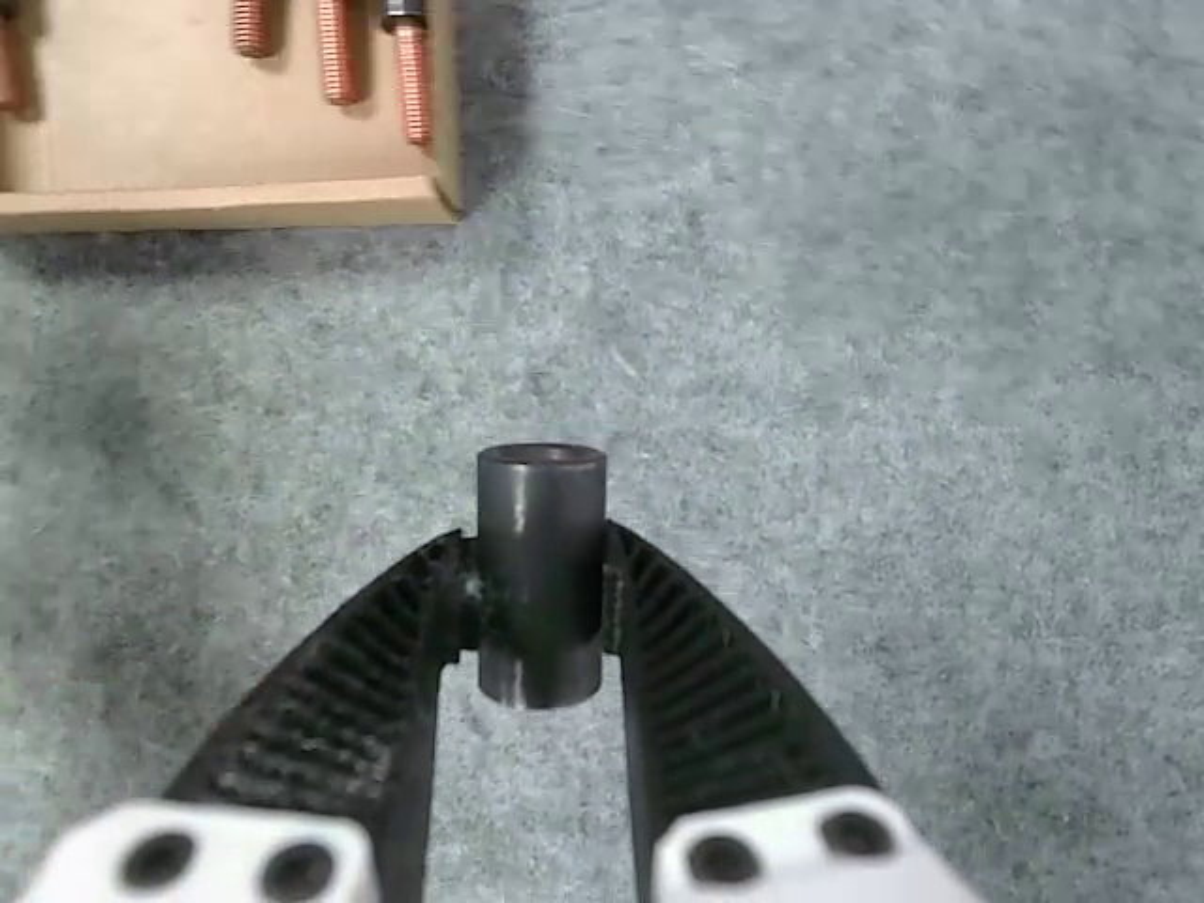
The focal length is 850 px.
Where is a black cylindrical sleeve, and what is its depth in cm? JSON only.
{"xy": [540, 537], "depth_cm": 12.3}
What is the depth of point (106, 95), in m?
0.253
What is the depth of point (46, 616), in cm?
27.3
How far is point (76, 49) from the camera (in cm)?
25.2
